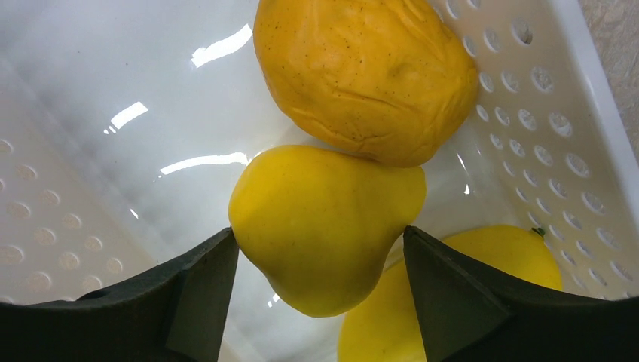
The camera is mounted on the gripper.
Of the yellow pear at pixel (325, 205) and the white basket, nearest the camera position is the yellow pear.
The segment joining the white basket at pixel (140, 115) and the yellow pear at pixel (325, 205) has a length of 4 inches.
